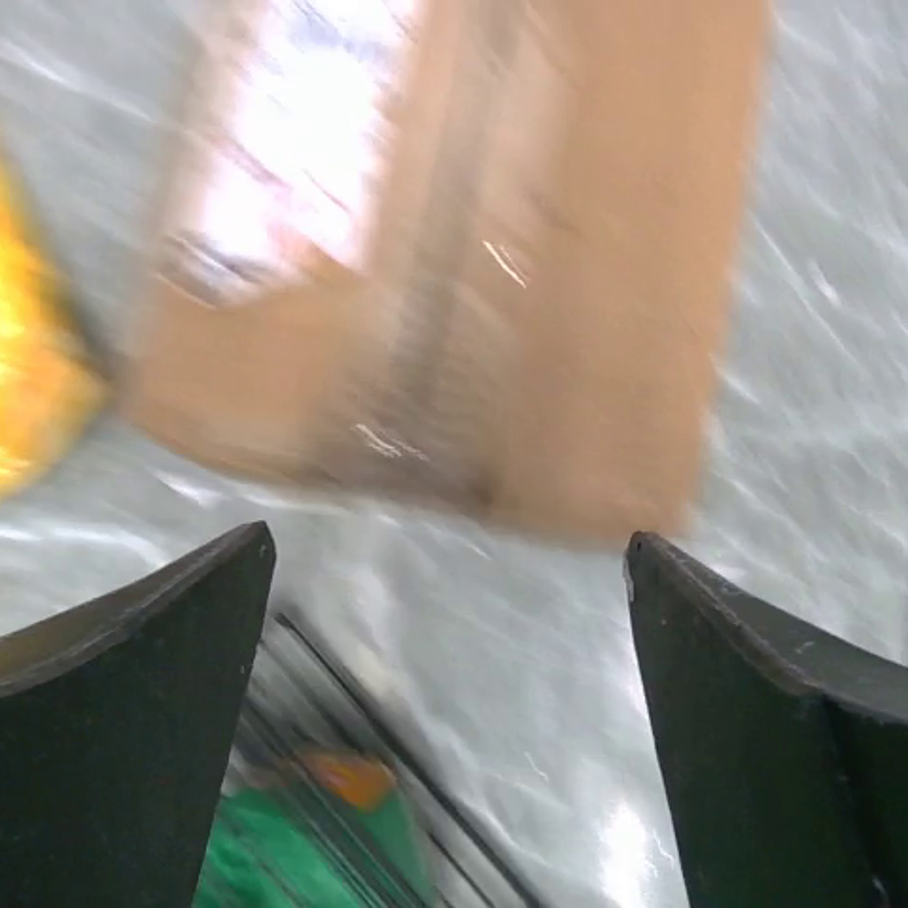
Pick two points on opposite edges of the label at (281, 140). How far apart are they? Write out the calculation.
Actual size ~ 10.7 cm
Endpoints: (207, 125), (383, 162)
Size in the image = sqrt((383 - 207)**2 + (162 - 125)**2) = 180 px
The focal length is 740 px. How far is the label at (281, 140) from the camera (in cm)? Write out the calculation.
Depth = focal length * actual size / size in the image = 740 * 10.7 / 180 = 44.0 cm
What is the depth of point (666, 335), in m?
0.43
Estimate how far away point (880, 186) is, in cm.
45.0
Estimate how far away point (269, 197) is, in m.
0.43
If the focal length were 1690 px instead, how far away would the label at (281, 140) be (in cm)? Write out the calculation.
Depth = focal length * actual size / size in the image = 1690 * 10.7 / 180 = 100.5 cm
